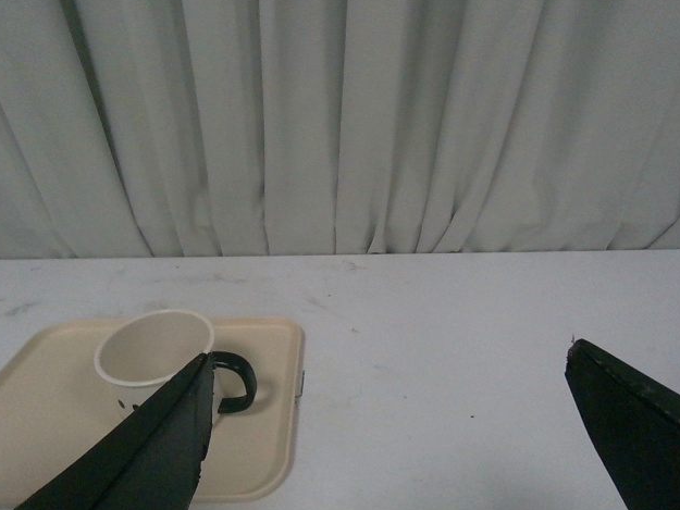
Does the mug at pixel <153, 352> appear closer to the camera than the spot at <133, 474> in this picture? No.
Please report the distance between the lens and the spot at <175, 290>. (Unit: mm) About 580 millimetres from the camera.
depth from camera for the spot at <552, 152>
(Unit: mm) 559 millimetres, roughly.
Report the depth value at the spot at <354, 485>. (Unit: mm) Its depth is about 343 millimetres.
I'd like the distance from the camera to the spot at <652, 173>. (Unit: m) 0.572 metres, roughly.
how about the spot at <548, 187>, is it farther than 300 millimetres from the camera Yes.
